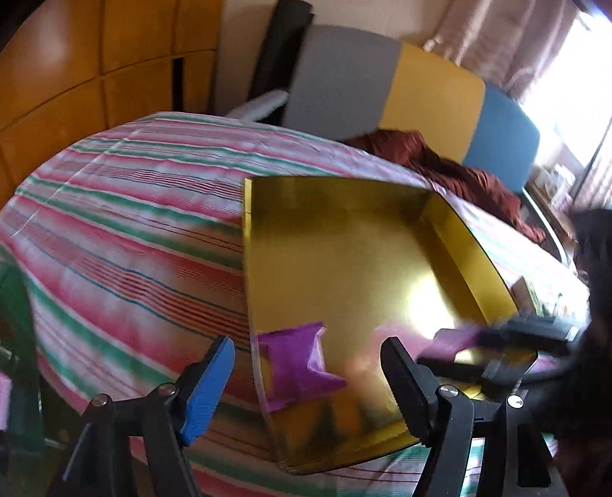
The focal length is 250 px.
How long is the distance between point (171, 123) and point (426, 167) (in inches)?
25.40

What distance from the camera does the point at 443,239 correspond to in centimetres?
32.5

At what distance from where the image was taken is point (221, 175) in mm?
354

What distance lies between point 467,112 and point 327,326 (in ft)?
3.380

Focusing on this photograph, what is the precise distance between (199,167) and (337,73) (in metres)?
0.757

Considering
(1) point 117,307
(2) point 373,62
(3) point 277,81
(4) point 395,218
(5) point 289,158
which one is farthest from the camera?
(3) point 277,81

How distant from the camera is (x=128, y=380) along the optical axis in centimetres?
14.3

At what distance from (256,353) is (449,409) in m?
0.114

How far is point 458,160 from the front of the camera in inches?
33.56

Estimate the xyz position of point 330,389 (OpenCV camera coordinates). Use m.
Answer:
(0.016, 0.095, 0.149)

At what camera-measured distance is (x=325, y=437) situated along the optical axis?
0.148m

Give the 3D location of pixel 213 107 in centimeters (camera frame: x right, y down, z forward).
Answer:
(-51.7, -81.6, 119.1)

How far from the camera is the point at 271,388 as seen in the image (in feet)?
0.494

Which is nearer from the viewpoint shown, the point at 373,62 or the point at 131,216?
the point at 131,216

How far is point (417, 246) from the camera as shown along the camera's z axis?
31.3 cm

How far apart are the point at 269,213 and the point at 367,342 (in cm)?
18.8

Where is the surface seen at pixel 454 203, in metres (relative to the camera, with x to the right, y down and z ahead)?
(0.302, -0.099, 0.443)

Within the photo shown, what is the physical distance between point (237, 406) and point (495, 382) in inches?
6.68

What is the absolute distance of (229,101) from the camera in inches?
46.55

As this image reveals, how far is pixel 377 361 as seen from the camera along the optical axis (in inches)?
7.81

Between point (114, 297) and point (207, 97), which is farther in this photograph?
point (207, 97)

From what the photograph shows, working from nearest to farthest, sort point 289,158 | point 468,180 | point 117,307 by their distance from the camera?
point 117,307
point 289,158
point 468,180

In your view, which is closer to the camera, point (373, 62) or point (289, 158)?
point (289, 158)
